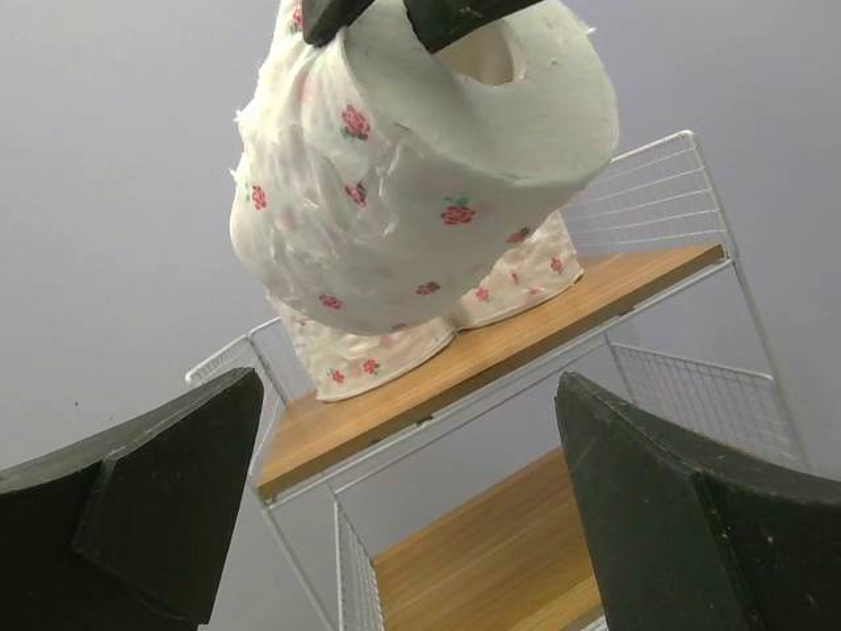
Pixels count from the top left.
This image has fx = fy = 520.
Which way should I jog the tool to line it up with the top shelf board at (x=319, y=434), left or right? left
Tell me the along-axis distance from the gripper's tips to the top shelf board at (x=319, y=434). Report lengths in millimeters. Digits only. 60
